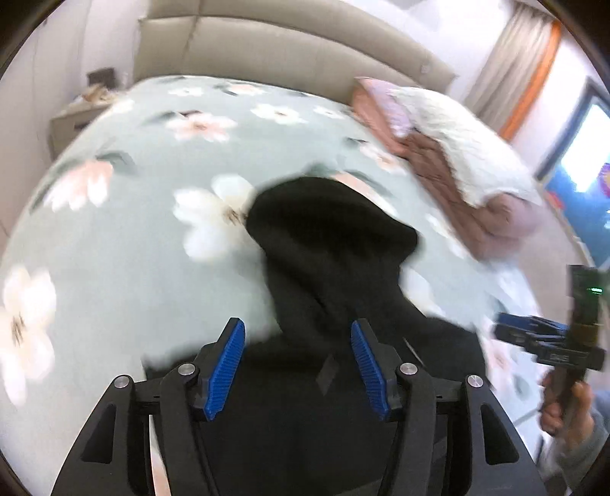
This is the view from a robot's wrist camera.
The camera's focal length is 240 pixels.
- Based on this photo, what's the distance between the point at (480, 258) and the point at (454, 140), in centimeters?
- ~40.3 centimeters.
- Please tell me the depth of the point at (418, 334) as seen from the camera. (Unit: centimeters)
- ~30.1 centimeters.
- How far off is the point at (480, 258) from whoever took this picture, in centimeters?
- ~57.9 centimeters.
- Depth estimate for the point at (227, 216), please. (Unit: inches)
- ~13.9 inches.
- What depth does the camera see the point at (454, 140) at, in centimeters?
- ~59.9 centimeters.
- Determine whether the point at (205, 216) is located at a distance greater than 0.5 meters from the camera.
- No.
